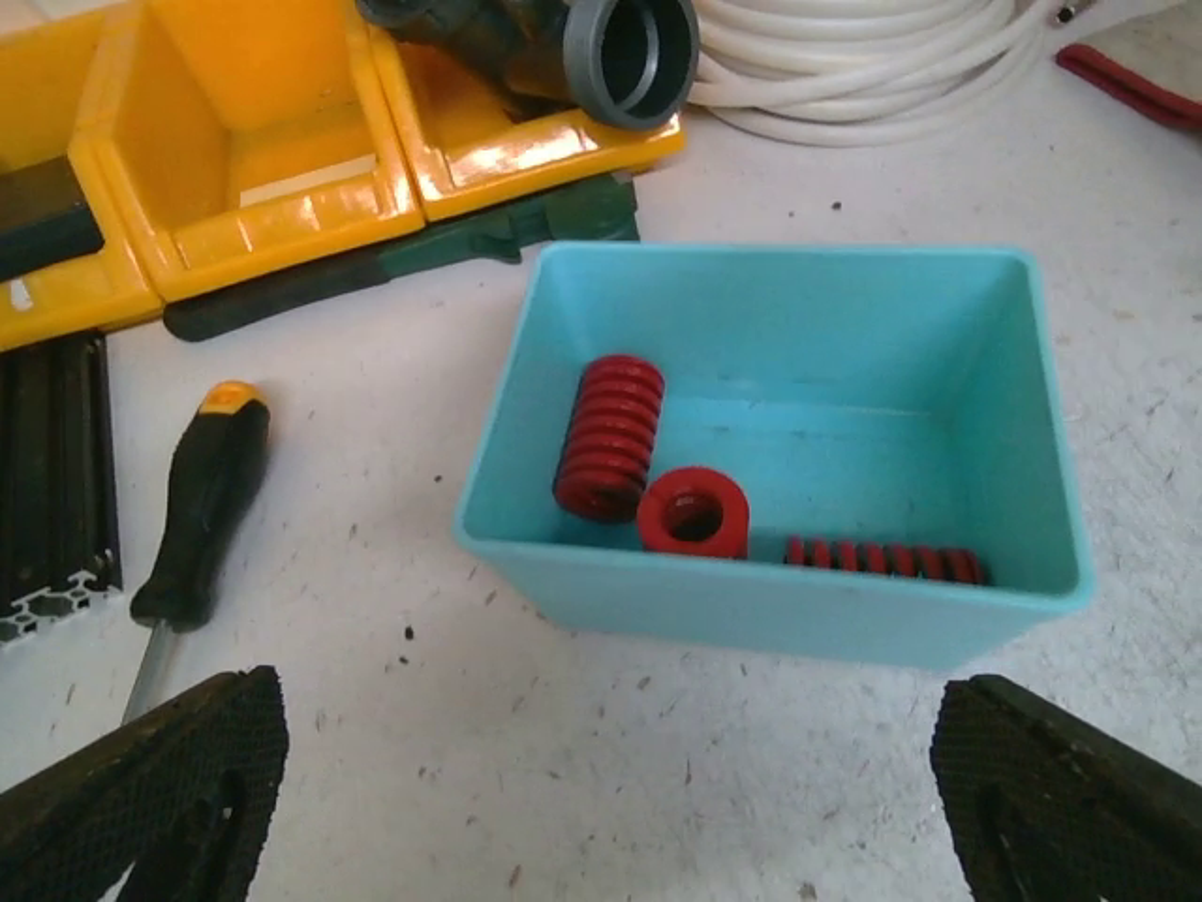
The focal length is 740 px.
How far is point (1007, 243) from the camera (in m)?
0.297
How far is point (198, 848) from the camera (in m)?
0.080
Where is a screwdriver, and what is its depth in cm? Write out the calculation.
Pixel: (198, 508)
Edge pixels: (122, 718), (248, 384)
Span in pixels = sqrt((248 - 122)^2 + (718 - 384)^2) = 357 px
Physical span: about 12.3 cm
Distance = focal length * physical span / span in pixels = 740 * 12.3 / 357 = 25.5 cm
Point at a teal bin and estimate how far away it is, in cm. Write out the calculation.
Pixel: (752, 602)
Edge pixels: (478, 454), (1072, 460)
Span in pixels = sqrt((1072 - 478)^2 + (460 - 454)^2) = 594 px
Physical span: about 14.1 cm
Distance = focal length * physical span / span in pixels = 740 * 14.1 / 594 = 17.6 cm
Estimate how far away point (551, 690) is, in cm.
22.5
